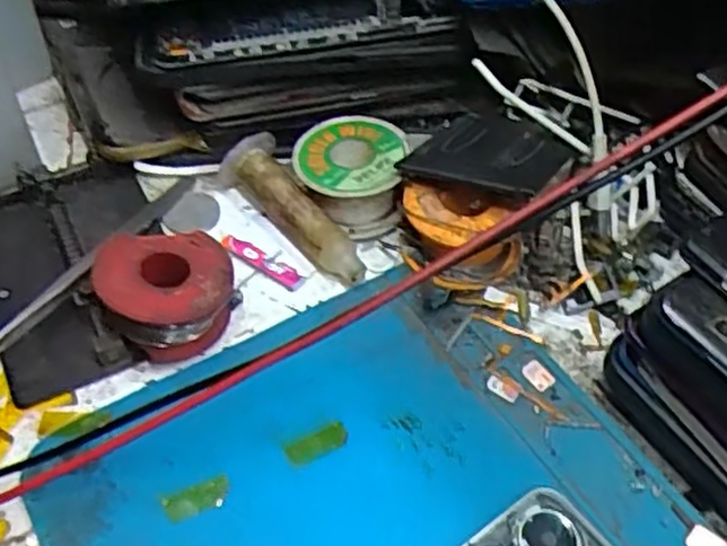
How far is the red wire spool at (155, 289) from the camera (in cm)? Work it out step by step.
Edges: (93, 291), (236, 291)
Actual size ≈ 5.8 cm
Size in pixels = 236 - 93 = 143 px
Focal length ≈ 770 px
Distance from the camera = focal length × actual size / size in pixels = 770 × 5.8 / 143 = 31.2 cm
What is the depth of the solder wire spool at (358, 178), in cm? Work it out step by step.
Edges: (355, 116), (356, 240)
Actual size ≈ 5.9 cm
Size in pixels = √((356 - 355)² + (240 - 116)²) = 124 px
Distance from the camera = focal length × actual size / size in pixels = 770 × 5.9 / 124 = 36.6 cm
